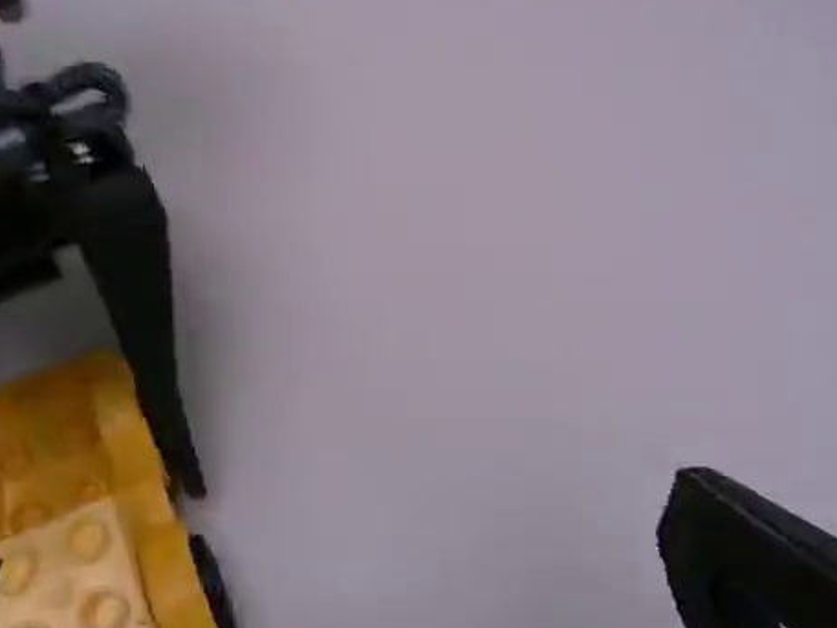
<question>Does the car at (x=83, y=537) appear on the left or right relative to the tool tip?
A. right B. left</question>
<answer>B</answer>
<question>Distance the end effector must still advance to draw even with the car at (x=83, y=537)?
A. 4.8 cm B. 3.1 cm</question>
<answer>A</answer>
